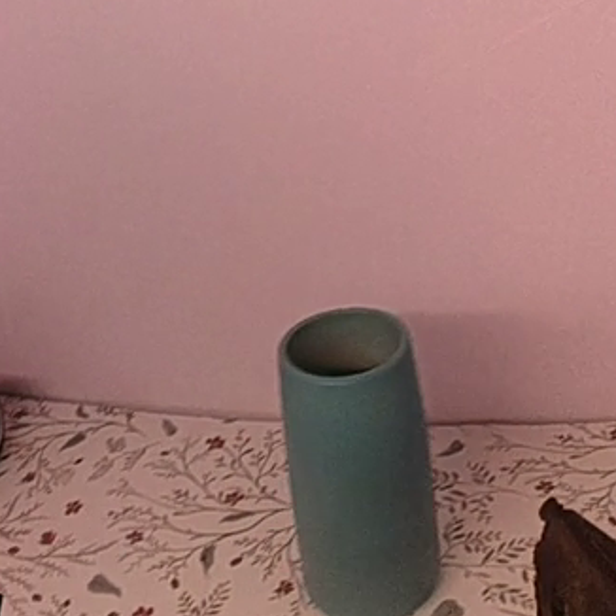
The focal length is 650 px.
**Question:** Gripper needs to go left or right to reach the teal cup at 350,382?
**Answer:** Right

**Question:** From the fingertips, how far forward (along the gripper axis) is the teal cup at 350,382? In inches, please.
**Answer:** 7.1 in

